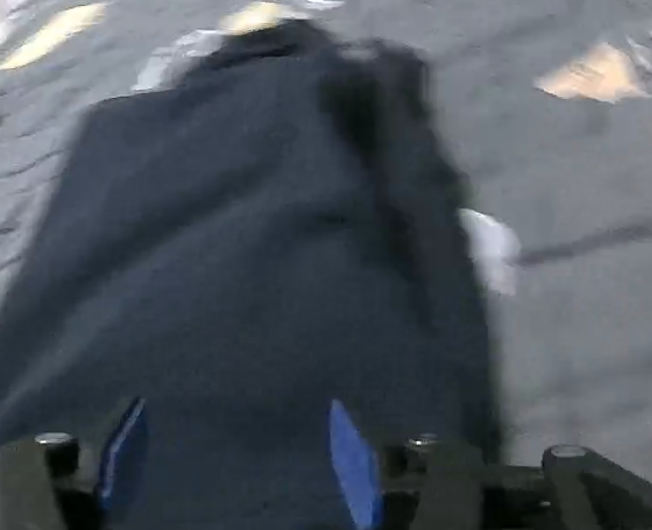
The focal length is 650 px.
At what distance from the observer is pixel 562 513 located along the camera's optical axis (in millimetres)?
75

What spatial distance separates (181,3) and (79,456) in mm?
709

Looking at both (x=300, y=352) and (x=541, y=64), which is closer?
(x=300, y=352)

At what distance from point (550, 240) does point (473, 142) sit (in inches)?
3.31

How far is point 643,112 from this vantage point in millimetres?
276

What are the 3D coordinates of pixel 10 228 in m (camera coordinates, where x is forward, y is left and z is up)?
(0.481, 0.251, 0.029)

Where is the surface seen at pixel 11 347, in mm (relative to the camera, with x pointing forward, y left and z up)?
(309, 160, -43)

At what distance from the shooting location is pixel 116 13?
818mm

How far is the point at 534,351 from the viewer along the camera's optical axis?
222 millimetres

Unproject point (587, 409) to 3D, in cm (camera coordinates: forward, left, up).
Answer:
(19.8, -8.6, -4.6)

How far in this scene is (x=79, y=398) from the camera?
25.9 cm

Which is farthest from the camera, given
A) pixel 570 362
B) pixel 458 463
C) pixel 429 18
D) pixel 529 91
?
pixel 429 18

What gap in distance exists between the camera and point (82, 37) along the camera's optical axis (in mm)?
815

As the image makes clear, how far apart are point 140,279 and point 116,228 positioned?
0.04 meters

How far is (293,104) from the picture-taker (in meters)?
0.30

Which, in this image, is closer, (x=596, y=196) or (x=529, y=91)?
(x=596, y=196)

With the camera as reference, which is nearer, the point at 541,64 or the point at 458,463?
the point at 458,463

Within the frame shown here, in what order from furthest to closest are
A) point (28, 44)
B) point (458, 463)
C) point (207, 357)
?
point (28, 44), point (207, 357), point (458, 463)

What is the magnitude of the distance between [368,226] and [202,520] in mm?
120

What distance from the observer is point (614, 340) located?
0.688ft

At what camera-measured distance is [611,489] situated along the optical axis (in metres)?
0.08

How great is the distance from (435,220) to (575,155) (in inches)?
3.11
